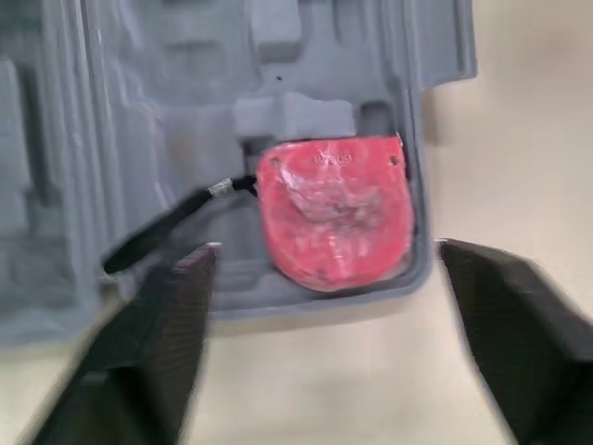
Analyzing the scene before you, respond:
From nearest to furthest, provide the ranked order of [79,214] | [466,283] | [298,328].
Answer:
[466,283]
[79,214]
[298,328]

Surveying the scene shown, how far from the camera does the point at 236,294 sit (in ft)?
0.457

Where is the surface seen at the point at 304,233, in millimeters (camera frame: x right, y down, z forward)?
(2, 3, 136)

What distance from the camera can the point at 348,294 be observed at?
0.464 feet

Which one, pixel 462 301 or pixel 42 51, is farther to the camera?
pixel 42 51

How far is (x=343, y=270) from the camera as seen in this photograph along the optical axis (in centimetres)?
13.2

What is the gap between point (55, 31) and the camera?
129mm

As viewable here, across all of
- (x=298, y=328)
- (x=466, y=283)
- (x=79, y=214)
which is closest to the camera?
(x=466, y=283)

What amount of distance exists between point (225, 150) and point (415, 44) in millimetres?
86

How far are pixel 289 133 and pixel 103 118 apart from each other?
0.070 m

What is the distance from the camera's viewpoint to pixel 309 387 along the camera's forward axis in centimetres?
14.9

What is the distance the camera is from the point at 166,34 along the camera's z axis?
149mm

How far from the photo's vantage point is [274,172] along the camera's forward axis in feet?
0.451

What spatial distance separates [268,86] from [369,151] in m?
0.050

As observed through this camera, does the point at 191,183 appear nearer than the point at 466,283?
No

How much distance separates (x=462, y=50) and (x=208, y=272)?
11.7cm

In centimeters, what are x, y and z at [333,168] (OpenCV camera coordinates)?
(1.3, -2.1, 13.9)

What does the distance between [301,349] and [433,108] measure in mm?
117

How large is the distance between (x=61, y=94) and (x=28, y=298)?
0.077 metres

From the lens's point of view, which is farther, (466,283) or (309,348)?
(309,348)

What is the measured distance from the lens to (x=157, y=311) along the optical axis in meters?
0.064

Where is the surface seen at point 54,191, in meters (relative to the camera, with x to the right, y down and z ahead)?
(-0.092, -0.012, 0.137)

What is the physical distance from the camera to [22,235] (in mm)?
136
